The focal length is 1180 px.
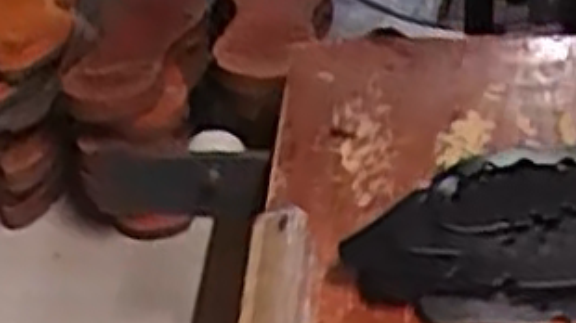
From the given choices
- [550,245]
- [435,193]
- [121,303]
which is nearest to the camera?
[550,245]

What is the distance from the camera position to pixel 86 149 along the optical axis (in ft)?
3.442

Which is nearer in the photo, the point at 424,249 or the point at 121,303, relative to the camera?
the point at 424,249

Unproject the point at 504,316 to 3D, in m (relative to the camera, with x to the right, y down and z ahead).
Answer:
(0.122, 0.087, 0.655)

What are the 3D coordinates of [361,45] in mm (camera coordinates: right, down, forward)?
(61, -96, 978)

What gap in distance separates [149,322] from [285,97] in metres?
0.251

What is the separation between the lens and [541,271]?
2.181ft

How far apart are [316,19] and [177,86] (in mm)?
165

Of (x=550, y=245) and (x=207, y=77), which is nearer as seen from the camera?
(x=550, y=245)

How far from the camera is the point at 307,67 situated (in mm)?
964

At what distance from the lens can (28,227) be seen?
3.746 feet

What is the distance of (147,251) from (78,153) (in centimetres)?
10.6

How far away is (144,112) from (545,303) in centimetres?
53.8

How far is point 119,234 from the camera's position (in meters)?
1.113

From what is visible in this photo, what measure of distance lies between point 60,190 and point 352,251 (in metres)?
0.464

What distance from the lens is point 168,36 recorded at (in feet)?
3.917

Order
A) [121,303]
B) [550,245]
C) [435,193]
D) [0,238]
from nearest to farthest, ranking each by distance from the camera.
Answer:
[550,245] → [435,193] → [121,303] → [0,238]

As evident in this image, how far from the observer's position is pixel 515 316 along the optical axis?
0.654 m

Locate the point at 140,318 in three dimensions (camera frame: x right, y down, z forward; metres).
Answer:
(-0.126, 0.134, 1.022)

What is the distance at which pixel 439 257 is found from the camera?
2.280 feet

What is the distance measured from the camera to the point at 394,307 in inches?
27.11

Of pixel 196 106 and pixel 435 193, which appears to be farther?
pixel 196 106

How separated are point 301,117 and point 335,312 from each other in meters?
0.259
